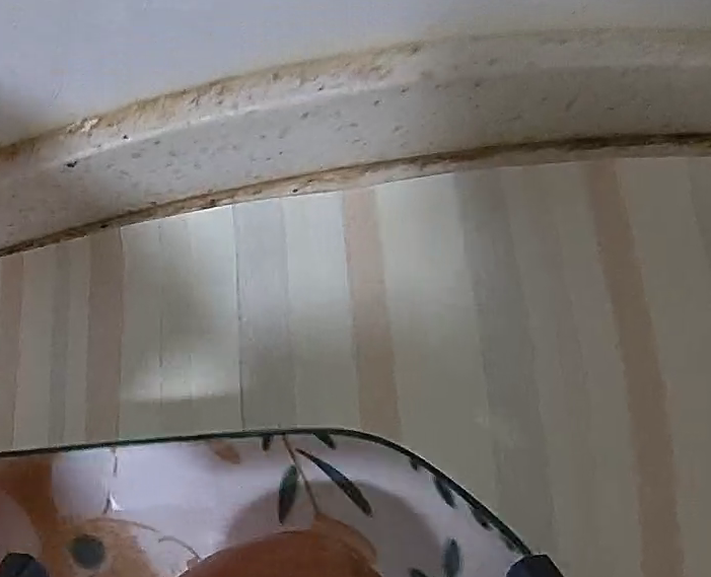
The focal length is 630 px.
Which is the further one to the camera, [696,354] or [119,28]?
[696,354]

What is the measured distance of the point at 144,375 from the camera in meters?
0.206

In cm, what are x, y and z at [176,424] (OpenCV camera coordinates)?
(-5.9, 4.5, 19.9)

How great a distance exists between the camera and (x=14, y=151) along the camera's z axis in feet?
0.648

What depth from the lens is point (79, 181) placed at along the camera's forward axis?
20.5cm

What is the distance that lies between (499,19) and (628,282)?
93 millimetres

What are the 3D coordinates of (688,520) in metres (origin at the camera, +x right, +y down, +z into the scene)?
(0.106, 0.067, 0.167)

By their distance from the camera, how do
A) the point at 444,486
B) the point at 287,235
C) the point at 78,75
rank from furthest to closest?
1. the point at 287,235
2. the point at 78,75
3. the point at 444,486

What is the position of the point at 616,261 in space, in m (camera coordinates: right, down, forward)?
(0.088, -0.012, 0.199)

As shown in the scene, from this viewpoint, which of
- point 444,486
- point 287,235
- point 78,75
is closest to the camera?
point 444,486

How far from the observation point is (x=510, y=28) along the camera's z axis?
0.597 ft

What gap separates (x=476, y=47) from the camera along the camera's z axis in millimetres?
185

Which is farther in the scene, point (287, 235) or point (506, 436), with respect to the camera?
point (287, 235)

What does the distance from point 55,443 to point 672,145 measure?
0.831 ft

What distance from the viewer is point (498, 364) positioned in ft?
0.632

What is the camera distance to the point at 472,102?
0.196m

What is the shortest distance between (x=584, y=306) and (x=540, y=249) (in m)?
0.024

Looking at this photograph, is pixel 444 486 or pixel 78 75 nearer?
pixel 444 486

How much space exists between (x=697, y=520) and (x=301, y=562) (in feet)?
0.418

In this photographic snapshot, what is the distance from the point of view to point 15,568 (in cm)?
8.8

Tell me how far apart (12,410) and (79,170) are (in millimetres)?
94

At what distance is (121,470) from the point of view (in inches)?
6.75

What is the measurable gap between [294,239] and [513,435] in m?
0.098
